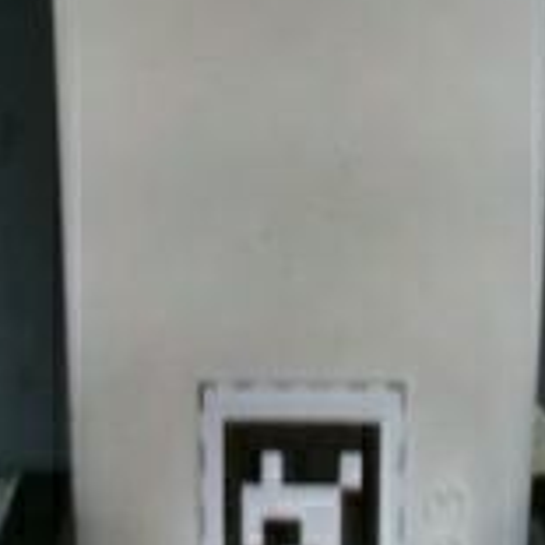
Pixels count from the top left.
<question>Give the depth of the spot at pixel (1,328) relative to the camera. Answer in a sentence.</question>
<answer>The spot at pixel (1,328) has a depth from the camera of 25.5 cm.</answer>
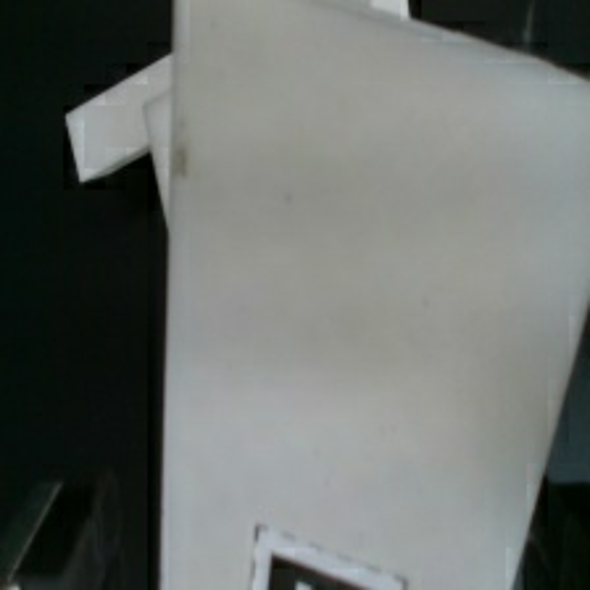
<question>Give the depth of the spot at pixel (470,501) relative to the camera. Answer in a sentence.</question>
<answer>The spot at pixel (470,501) has a depth from the camera of 6.3 cm.</answer>
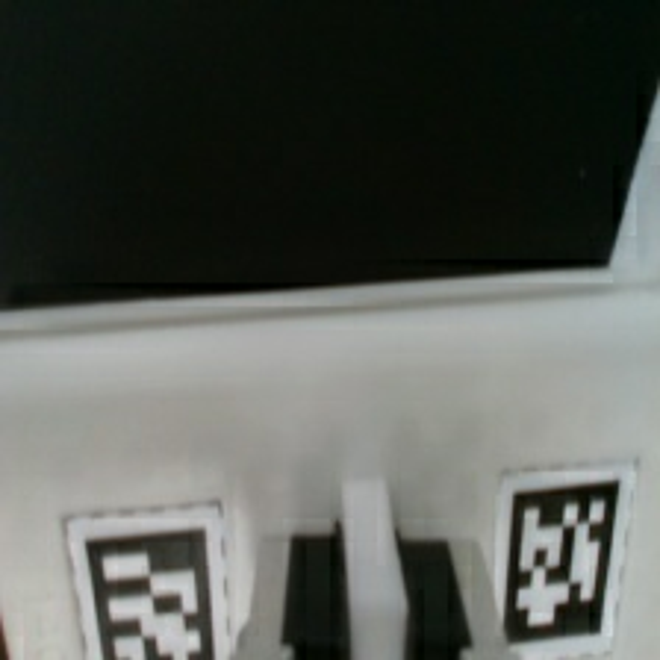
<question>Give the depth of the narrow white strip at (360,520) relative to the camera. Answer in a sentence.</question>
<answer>The narrow white strip at (360,520) has a depth from the camera of 10.3 cm.</answer>
